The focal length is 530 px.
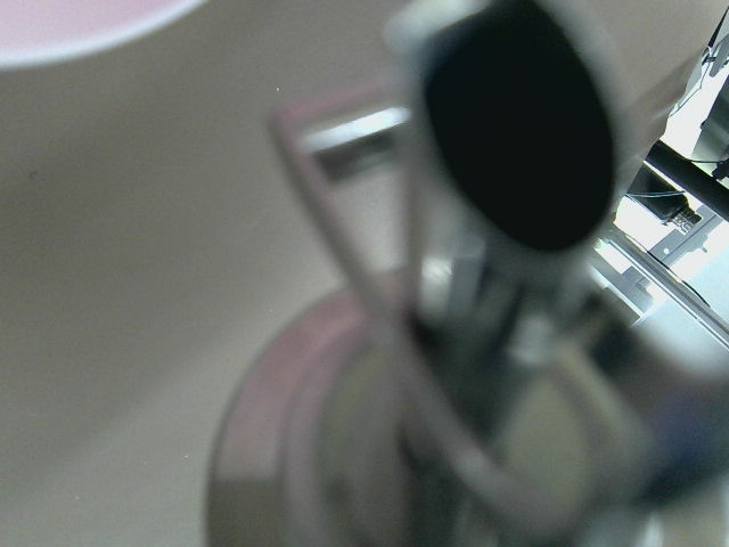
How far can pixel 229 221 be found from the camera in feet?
0.988

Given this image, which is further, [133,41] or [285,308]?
[285,308]

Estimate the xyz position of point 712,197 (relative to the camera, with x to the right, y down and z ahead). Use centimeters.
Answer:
(58.2, -12.4, 88.1)

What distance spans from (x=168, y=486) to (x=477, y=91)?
0.562 m

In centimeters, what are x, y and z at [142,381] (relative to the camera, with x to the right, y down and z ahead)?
(-15.7, 7.7, 37.1)

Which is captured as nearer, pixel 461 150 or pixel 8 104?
pixel 461 150

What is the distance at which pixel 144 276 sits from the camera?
0.289 meters

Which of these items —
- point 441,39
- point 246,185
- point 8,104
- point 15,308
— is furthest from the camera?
point 246,185

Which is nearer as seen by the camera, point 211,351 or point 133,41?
point 133,41

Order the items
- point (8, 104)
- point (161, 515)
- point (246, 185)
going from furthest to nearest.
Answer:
point (161, 515) → point (246, 185) → point (8, 104)

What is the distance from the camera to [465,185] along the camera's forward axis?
14.7 centimetres

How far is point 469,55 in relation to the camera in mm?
145

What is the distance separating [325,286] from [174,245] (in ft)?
0.588

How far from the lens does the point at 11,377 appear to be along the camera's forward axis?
0.922 feet

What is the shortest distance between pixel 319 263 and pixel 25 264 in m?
0.212

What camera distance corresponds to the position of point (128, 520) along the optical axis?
567 millimetres

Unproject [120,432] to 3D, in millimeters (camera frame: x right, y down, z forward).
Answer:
(-190, 124, 406)

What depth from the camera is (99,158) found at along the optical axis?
0.711ft

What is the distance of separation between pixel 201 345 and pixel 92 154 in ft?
0.664

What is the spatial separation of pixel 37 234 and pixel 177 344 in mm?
155

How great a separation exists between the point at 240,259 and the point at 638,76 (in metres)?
0.478

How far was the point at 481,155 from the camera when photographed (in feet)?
0.483

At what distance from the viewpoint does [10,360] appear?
27.1 centimetres
